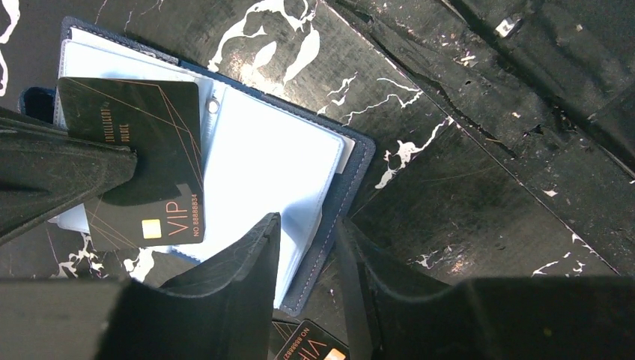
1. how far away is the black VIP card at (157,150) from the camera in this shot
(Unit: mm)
151 mm
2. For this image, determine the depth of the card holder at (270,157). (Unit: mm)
153 mm
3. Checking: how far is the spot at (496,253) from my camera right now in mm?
148 mm
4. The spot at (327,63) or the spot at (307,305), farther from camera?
The spot at (307,305)
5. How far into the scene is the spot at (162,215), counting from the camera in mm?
162 mm
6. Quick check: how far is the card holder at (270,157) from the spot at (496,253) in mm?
113 mm
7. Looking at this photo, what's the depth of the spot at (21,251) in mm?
218 mm
